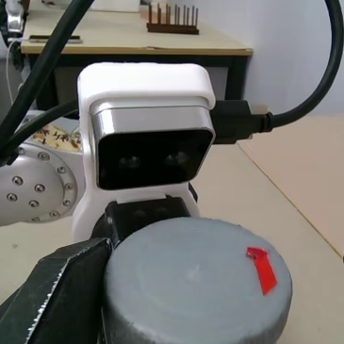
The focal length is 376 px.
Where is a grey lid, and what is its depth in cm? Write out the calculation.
Pixel: (194, 283)
Edge pixels: (106, 295), (291, 295)
Size in the image = 291 − 106 = 185 px
Actual size ≈ 4.3 cm
Distance from the camera = focal length × actual size ÷ size in the image = 376 × 4.3 ÷ 185 = 8.7 cm
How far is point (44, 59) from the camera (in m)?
0.13
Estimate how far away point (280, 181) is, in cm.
56.8
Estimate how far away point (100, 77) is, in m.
0.12
